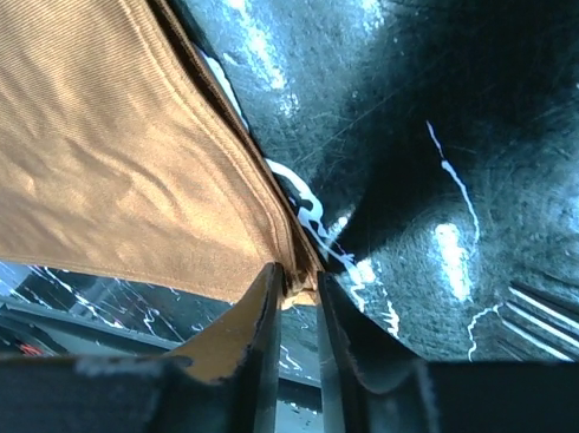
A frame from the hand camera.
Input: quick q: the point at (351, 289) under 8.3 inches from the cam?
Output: Yes.
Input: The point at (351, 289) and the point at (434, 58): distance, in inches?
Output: Best guess: 3.5 inches.
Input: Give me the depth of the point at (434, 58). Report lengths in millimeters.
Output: Depth: 83 millimeters.
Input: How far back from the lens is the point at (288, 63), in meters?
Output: It's 0.098 meters away.
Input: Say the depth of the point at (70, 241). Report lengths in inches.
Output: Close to 9.1 inches.
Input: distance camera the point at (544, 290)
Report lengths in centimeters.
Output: That's 11.3 centimeters.
